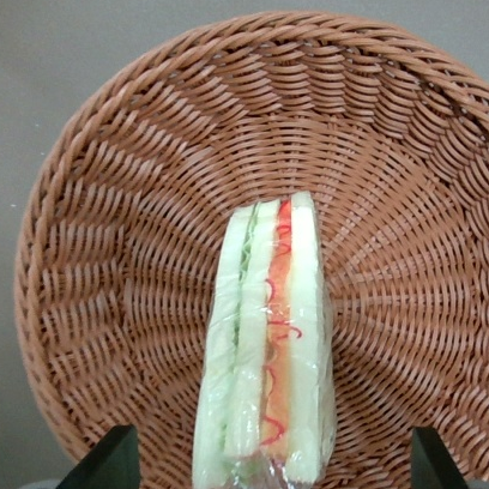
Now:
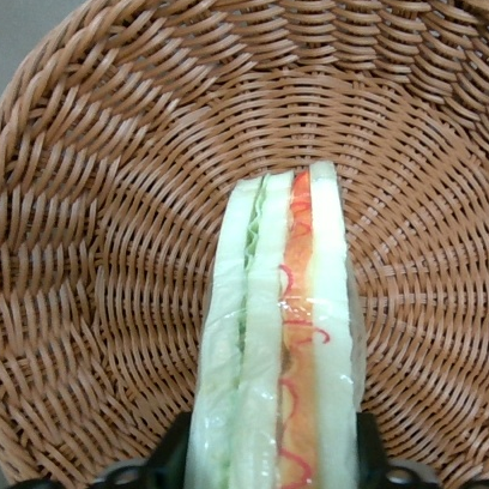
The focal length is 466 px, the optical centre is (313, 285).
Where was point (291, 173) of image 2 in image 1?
[278, 200]
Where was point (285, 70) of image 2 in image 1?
[272, 115]
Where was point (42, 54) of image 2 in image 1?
[80, 118]
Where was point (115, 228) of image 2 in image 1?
[139, 247]
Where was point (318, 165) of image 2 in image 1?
[298, 196]
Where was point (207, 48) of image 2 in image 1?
[208, 103]
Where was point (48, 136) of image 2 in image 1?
[86, 179]
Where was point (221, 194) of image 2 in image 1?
[222, 218]
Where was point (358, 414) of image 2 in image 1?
[329, 392]
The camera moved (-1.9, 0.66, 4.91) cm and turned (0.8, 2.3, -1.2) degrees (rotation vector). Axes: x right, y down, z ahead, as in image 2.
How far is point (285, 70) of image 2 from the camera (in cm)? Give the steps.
In image 1: (272, 115)
Lens distortion: small
Corrected for the turn = (272, 115) rotated by (-0.8, -2.3, 1.2) degrees = (257, 121)
Disparity in y = 121 − 70 = 51 px
Pixels from centre = 121 − 285 = -164 px
Depth = (focal length × move down − pixels from centre × move ahead) / disparity = (466 × 0.66 − (-164) × 4.91) / 51 = (307.56 − (-805.24)) / 51 = 1112.8 / 51 = 21.8 cm
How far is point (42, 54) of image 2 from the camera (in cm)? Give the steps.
In image 1: (80, 118)
Lens distortion: small
Corrected for the turn = (80, 118) rotated by (-0.8, -2.3, 1.2) degrees = (61, 117)
Disparity in y = 117 − 54 = 63 px
Pixels from centre = 117 − 285 = -168 px
Depth = (focal length × move down − pixels from centre × move ahead) / disparity = (466 × 0.66 − (-168) × 4.91) / 63 = (307.56 − (-824.88)) / 63 = 1132.44 / 63 = 18.0 cm
